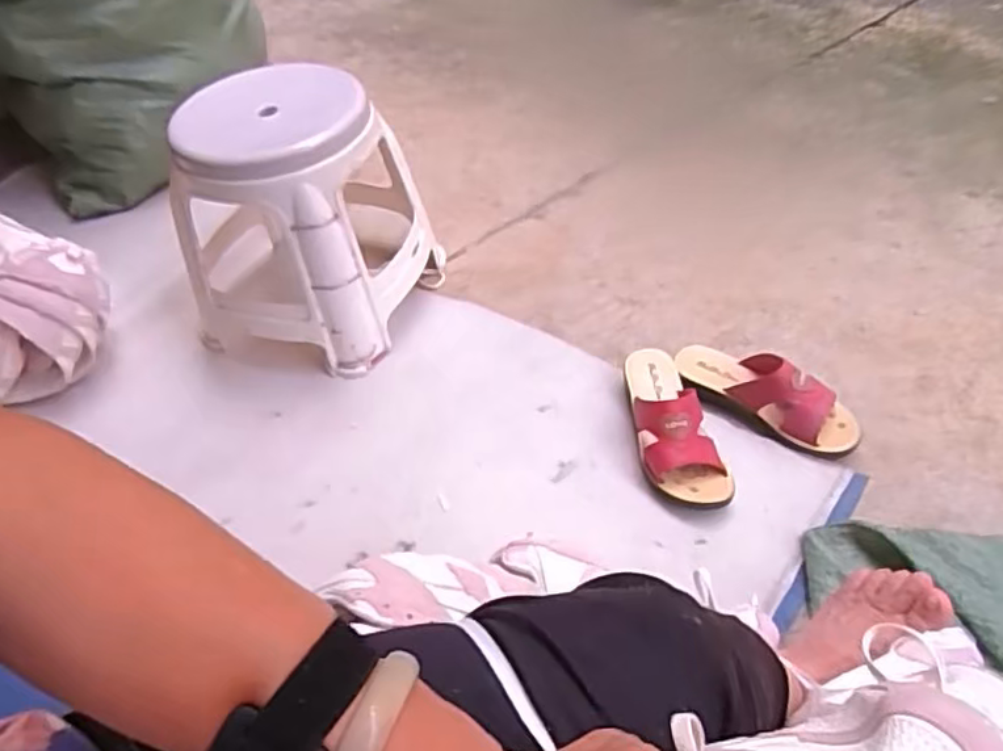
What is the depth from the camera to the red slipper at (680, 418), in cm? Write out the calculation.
Edge pixels: (636, 350), (703, 507)
Real size across the view ~ 20.0 cm
Apparent size = sqrt((703 - 636)**2 + (507 - 350)**2) = 171 px
Focal length ~ 770 px
Distance = focal length * real size / apparent size = 770 * 20.0 / 171 = 90.1 cm
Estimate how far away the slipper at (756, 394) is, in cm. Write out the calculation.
Edge pixels: (687, 346), (856, 448)
Real size across the view ~ 23.8 cm
Apparent size = sqrt((856 - 687)**2 + (448 - 346)**2) = 197 px
Distance = focal length * real size / apparent size = 770 * 23.8 / 197 = 93.0 cm
